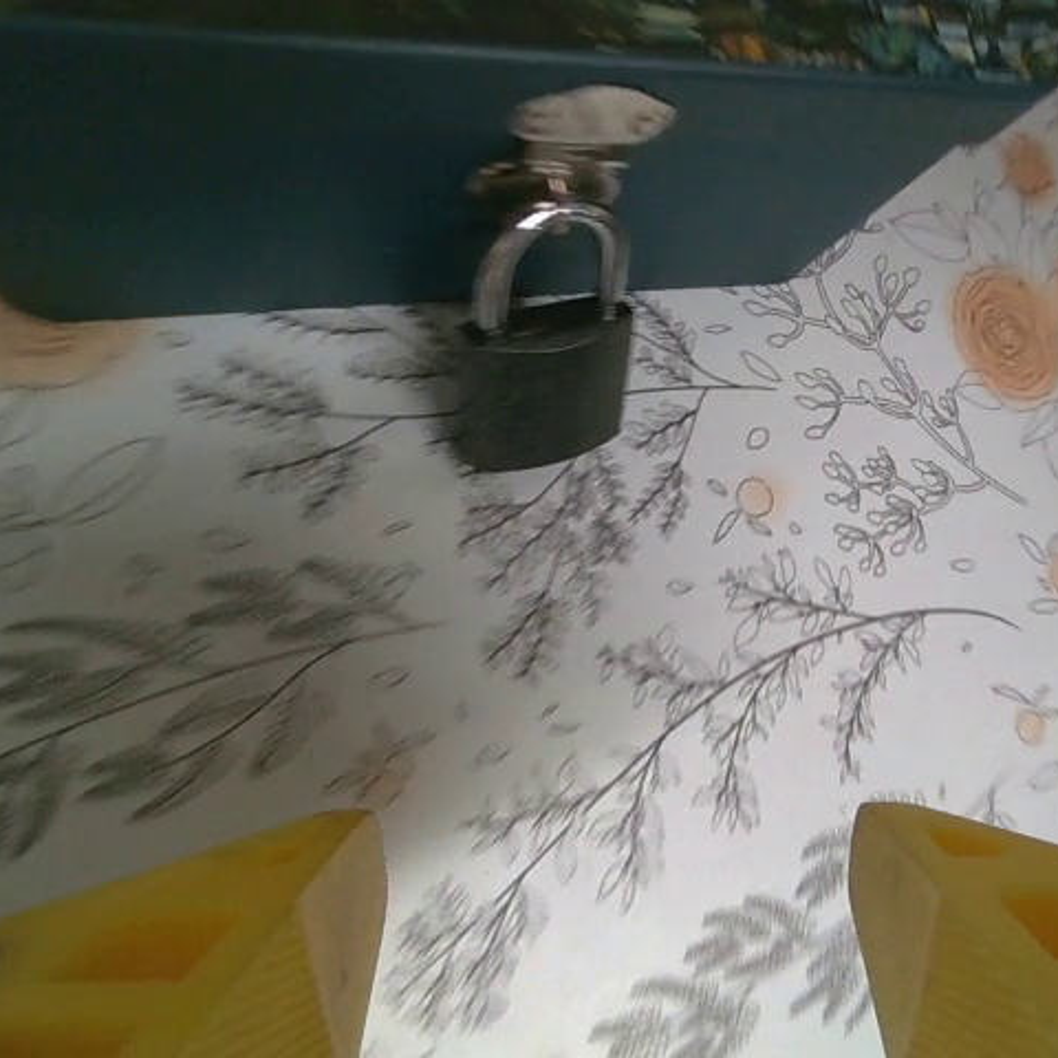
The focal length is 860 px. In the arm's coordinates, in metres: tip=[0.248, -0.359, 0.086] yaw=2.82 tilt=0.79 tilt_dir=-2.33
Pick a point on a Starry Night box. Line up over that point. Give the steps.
Starry Night box: at (126, 155)
Going straight down, the gripper lands at: (468, 808)
Gap right in the picture ≈ -0.058 m
Gap up in the picture ≈ 0.079 m
Picture right, in the arm's axes = (cos(yaw), sin(yaw)) = (cos(2.82), sin(2.82)) = (-0.949, 0.316)
Picture up, in the arm's axes = (-sin(yaw), cos(yaw)) = (-0.316, -0.949)
Move = gap right * picture right + gap up * picture up = -0.058 * (-0.949, 0.316) + 0.079 * (-0.316, -0.949) = (0.030, -0.093) m
Goal = tip + move = (0.248, -0.359) + (0.030, -0.093) = (0.278, -0.452) m
Length of the move = sqrt(0.030^2 + (-0.093)^2) = 0.098 m
Lined up already (within 0.02 m)? 0.098 >= 0.02, so no
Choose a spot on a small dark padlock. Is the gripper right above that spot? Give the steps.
Small dark padlock: at (543, 369)
Going straight down, the gripper lands at: (468, 808)
Gap right in the picture ≈ 0.003 m
Gap up in the picture ≈ 0.073 m
Picture right, in the arm's axes = (cos(yaw), sin(yaw)) = (cos(2.82), sin(2.82)) = (-0.949, 0.316)
Picture up, in the arm's axes = (-sin(yaw), cos(yaw)) = (-0.316, -0.949)
Move = gap right * picture right + gap up * picture up = 0.003 * (-0.949, 0.316) + 0.073 * (-0.316, -0.949) = (-0.026, -0.068) m
Goal = tip + move = (0.248, -0.359) + (-0.026, -0.068) = (0.222, -0.427) m
Length of the move = sqrt((-0.026)^2 + (-0.068)^2) = 0.073 m
Lined up (within 0.02 m)? 0.073 >= 0.02, so no
